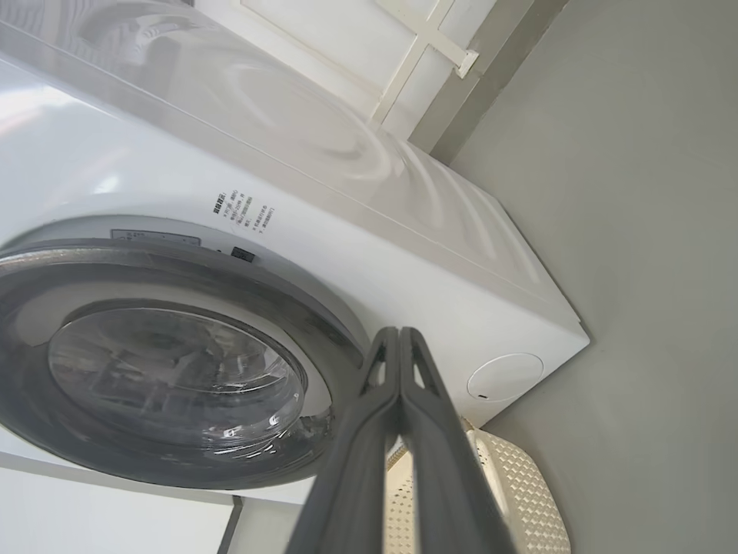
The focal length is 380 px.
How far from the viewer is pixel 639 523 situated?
1.121ft

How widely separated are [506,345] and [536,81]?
0.68 meters

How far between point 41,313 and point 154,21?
0.33 meters

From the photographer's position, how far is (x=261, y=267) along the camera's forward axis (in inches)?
13.79

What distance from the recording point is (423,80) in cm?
97.7

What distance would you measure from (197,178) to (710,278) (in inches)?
19.65

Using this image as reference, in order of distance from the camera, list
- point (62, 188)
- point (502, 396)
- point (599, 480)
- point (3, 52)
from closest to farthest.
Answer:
point (3, 52), point (62, 188), point (599, 480), point (502, 396)

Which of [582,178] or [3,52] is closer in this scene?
[3,52]

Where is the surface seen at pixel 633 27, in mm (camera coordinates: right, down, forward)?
(454, -429, 599)

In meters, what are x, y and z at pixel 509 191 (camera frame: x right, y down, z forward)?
(0.286, -0.172, 0.746)

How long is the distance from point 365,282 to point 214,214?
5.90 inches

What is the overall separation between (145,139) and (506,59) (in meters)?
0.89

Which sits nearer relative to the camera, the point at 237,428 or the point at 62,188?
the point at 62,188

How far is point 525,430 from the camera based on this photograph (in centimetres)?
50.4

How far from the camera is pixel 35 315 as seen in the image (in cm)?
35.3

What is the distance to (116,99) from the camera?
282 millimetres

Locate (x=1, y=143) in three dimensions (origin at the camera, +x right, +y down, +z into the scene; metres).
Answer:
(-0.274, -0.099, 0.279)

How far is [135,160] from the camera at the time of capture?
0.29 meters

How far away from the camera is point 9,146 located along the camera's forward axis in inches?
11.05

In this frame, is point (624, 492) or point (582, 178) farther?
point (582, 178)

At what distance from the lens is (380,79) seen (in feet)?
3.17

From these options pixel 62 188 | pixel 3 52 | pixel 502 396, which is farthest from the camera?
pixel 502 396

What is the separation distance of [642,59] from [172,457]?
0.93 meters
